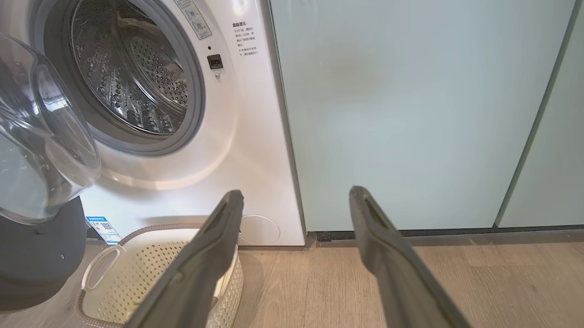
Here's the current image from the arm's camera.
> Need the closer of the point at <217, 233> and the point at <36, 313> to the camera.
the point at <217, 233>
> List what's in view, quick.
washing machine, cream basket, pale panels, wood-look floor, gripper fingers, dark rounded object at left edge
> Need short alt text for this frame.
Gripper facing an open front-load washer
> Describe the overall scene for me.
A white front-loading washing machine stands on the left with its round door open and a metal drum visible inside. A cream perforated basket sits on the wood-look floor in front of it, and pale glossy panels fill the right side. Two gripper fingers reach in from the bottom of the frame.
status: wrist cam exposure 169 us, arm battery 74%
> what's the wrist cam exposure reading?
169 us
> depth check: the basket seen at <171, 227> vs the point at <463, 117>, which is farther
the basket seen at <171, 227>
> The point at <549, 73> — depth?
37.1 cm
